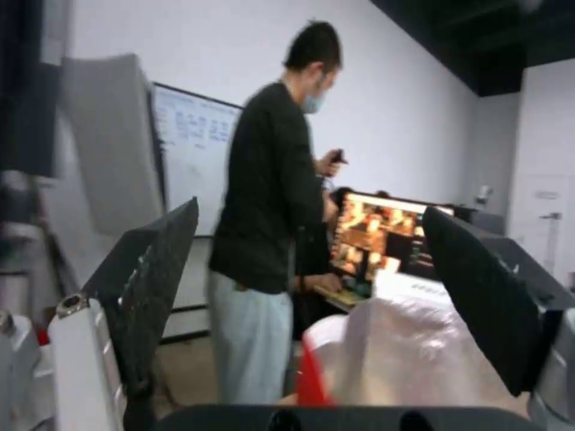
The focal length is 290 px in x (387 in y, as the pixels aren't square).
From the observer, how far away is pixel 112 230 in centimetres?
162.1

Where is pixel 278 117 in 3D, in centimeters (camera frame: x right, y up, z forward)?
(-2.3, 27.1, 105.0)

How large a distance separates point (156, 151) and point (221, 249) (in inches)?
26.05

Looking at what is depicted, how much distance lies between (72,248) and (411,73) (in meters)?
4.281

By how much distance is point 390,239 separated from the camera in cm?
159.0

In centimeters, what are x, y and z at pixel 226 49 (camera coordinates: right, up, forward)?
(-55.2, 117.6, 270.7)

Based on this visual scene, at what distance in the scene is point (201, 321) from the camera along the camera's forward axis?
286.6 cm

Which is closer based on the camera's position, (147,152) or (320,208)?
(320,208)

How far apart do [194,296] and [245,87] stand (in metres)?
1.598

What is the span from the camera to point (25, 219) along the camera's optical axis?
1.705 meters

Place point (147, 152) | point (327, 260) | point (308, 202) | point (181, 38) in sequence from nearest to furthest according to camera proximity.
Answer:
point (308, 202), point (147, 152), point (327, 260), point (181, 38)

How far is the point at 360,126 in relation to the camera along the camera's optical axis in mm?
3680

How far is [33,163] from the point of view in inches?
15.83

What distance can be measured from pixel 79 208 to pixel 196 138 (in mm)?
997

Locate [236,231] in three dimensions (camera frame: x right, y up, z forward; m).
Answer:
(-0.185, -0.040, 1.102)

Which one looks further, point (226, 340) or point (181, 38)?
point (181, 38)

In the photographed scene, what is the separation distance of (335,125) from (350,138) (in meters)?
0.265

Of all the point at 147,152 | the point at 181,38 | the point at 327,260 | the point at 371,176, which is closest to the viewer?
the point at 147,152

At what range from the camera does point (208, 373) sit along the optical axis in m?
2.415

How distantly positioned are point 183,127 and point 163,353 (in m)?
1.485

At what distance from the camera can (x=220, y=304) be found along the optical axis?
1112mm

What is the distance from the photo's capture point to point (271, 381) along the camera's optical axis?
1102mm

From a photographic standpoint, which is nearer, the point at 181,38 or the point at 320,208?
the point at 320,208
